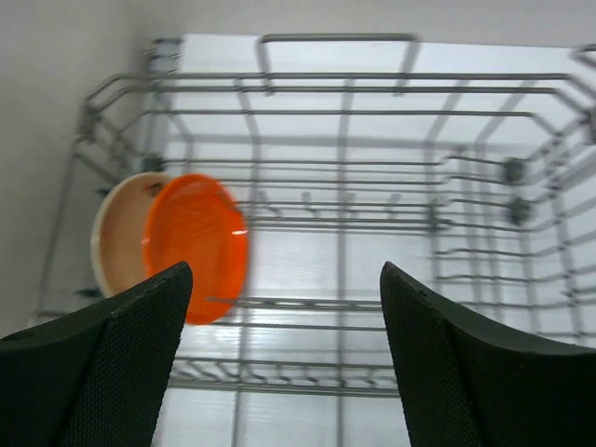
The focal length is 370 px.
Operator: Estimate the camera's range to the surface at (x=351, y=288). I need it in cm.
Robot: Around 44.0 centimeters.
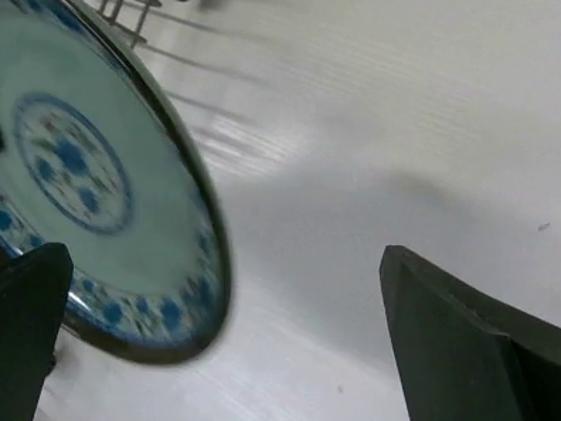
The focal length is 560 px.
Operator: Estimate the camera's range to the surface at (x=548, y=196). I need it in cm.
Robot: Around 33.1 centimeters.
